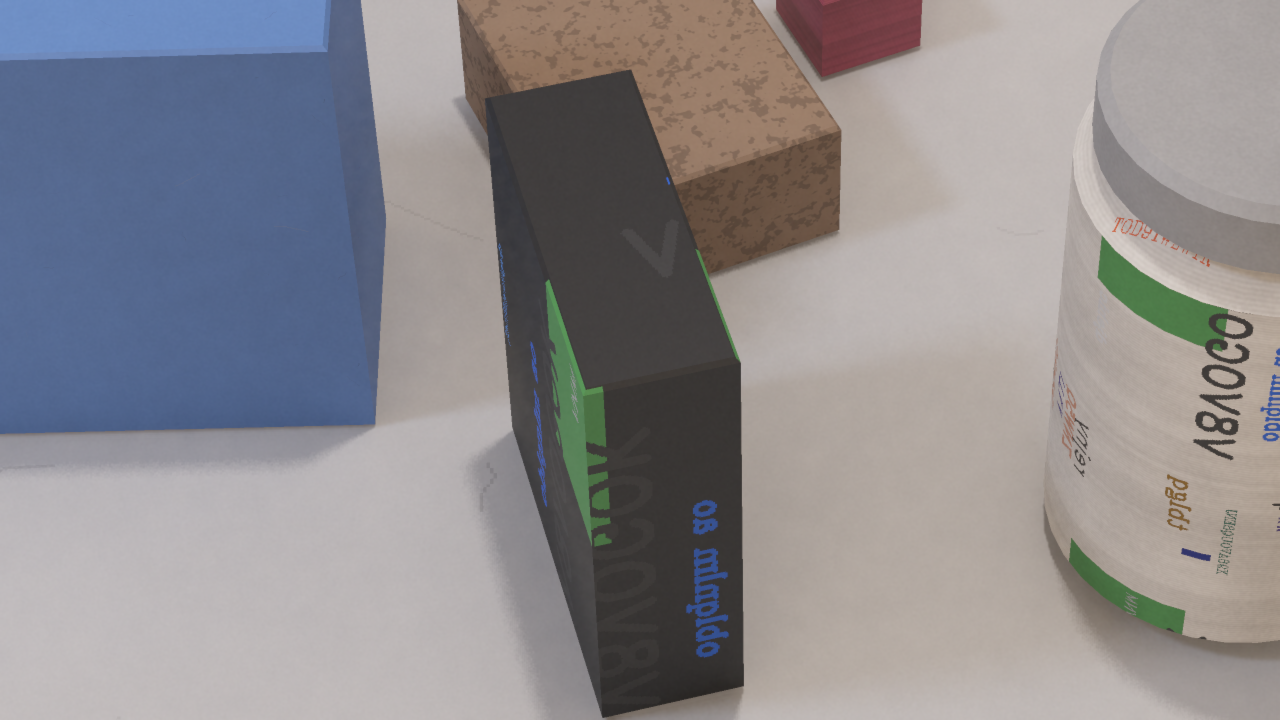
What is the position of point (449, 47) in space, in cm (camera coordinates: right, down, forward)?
(-3.9, -6.5, 73.4)

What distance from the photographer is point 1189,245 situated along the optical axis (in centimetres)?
55.5

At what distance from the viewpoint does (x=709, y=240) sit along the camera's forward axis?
0.681 metres

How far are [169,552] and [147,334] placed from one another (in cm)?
4.0

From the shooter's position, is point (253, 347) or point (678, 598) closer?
point (678, 598)

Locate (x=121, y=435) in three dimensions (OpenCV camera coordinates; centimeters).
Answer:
(-9.7, 1.4, 66.5)

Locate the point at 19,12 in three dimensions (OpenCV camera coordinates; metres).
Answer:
(-0.105, -0.059, 0.600)

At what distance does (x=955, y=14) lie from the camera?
736 millimetres

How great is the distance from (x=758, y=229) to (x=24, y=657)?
0.535ft

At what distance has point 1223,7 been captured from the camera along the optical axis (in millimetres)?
574

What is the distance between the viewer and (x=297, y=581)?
25.23 inches

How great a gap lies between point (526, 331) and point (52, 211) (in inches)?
3.42

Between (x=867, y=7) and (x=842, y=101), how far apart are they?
0.020 meters

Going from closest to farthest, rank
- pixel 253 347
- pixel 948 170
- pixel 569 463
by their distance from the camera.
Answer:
pixel 569 463, pixel 253 347, pixel 948 170

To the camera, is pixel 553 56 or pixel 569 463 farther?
pixel 553 56

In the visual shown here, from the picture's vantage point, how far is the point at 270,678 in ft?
2.056

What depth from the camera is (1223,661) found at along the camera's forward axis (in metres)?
0.623

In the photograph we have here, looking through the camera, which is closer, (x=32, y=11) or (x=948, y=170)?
(x=32, y=11)

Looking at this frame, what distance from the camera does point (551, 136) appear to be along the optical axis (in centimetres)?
59.2

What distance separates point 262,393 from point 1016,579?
0.143 m

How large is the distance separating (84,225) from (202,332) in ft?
0.110

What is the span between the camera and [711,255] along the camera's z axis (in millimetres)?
684

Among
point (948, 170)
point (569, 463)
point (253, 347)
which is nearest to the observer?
point (569, 463)
